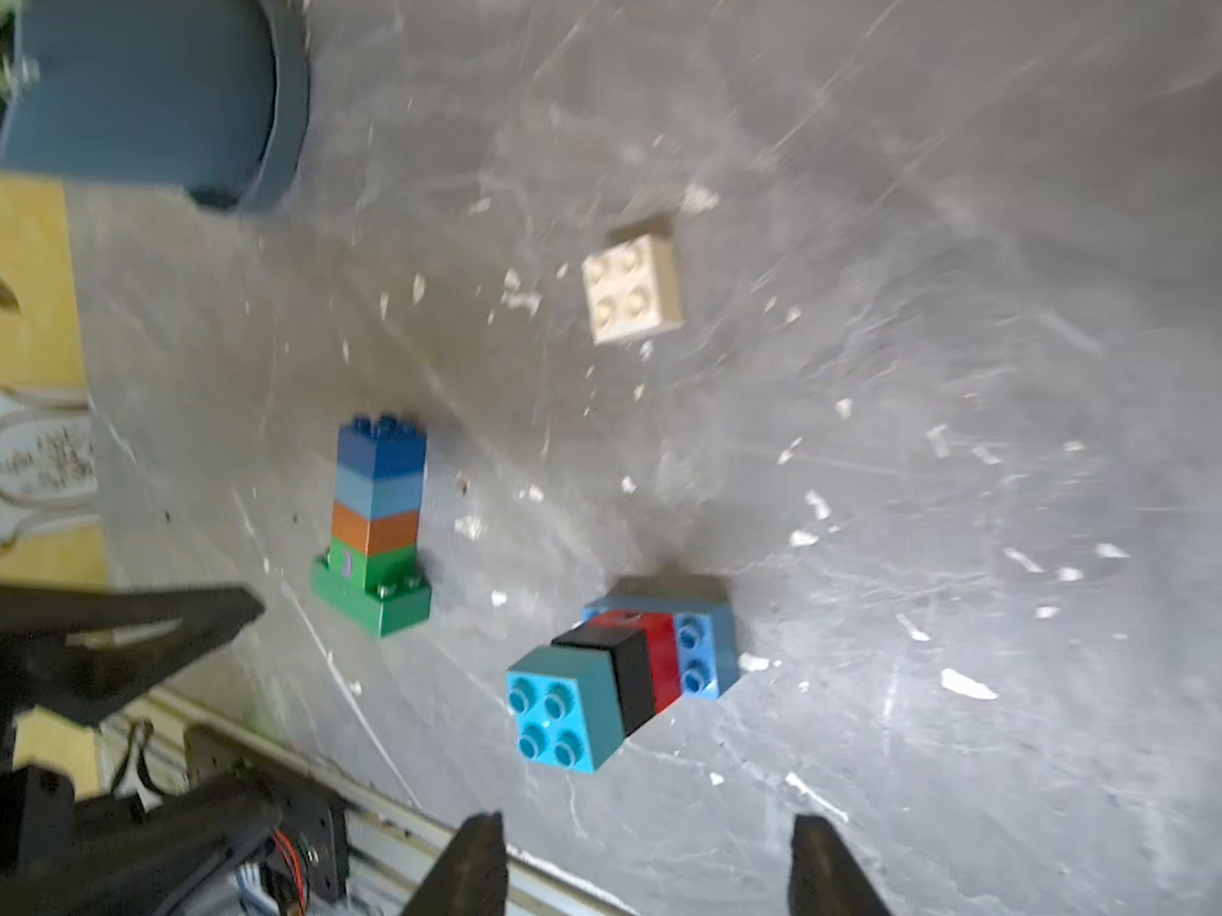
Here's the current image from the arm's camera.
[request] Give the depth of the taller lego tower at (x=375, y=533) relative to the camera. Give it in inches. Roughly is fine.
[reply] 14 inches
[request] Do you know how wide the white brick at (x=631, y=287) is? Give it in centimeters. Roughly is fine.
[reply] 4 centimeters
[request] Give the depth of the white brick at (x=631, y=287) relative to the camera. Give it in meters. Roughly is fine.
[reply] 0.27 meters
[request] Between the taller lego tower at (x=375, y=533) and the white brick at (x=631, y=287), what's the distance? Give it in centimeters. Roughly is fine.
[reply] 19 centimeters
